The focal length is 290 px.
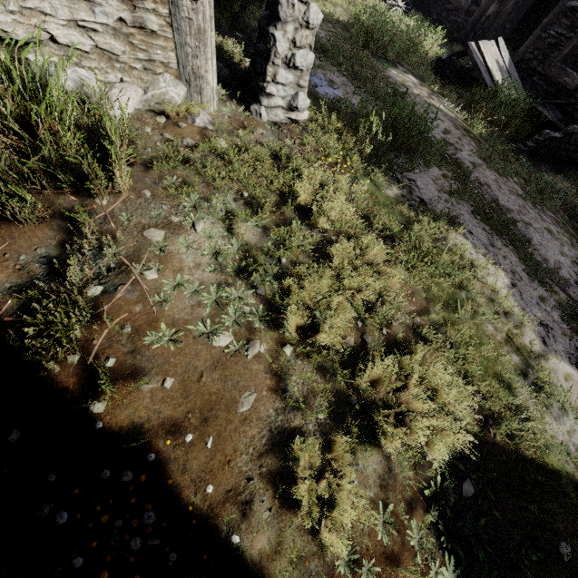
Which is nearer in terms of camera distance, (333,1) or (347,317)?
(347,317)

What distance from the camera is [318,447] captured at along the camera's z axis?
6.69 ft

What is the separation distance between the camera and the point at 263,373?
2.21 metres

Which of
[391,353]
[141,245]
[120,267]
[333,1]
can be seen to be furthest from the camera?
[333,1]

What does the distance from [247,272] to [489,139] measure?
646cm

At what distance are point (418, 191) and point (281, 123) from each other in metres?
2.16

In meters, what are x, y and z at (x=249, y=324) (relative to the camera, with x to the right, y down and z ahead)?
(-0.32, 0.29, 2.38)

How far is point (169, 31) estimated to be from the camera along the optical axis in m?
2.99

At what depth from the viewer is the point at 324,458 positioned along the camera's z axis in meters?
2.04

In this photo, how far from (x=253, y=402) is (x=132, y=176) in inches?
93.8

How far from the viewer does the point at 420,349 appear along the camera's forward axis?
257cm

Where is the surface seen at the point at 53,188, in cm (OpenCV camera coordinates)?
(-203, -87, 251)

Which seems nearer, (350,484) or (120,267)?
(350,484)

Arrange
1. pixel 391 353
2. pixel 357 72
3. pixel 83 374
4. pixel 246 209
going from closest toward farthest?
pixel 83 374 → pixel 391 353 → pixel 246 209 → pixel 357 72

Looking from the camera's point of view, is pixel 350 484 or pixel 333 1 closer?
pixel 350 484

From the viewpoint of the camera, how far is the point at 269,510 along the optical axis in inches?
70.6

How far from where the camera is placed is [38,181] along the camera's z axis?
251cm

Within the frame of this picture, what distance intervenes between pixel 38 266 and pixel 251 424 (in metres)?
1.95

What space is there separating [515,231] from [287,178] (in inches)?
148

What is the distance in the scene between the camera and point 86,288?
6.63 ft

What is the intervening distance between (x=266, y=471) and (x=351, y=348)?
3.50 ft

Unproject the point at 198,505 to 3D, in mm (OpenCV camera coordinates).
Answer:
(-535, 1279, 1711)

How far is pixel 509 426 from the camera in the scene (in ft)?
8.32
